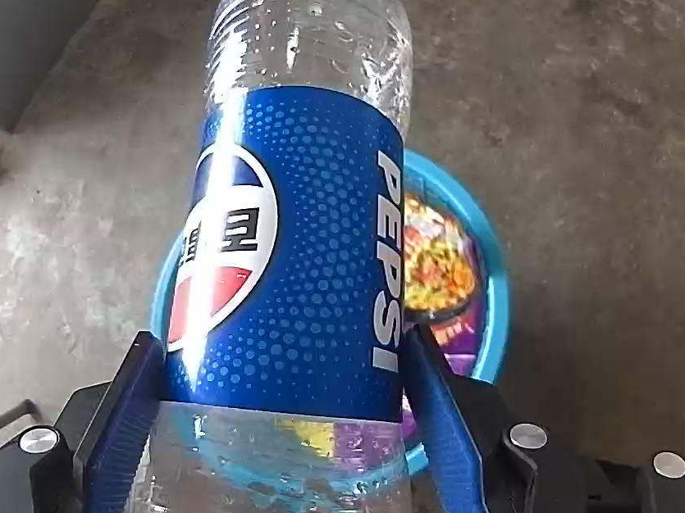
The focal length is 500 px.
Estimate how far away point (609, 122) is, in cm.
49.2
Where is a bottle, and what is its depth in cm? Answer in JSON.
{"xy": [271, 493], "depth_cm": 9.0}
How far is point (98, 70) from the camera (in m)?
0.925
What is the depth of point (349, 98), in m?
0.132
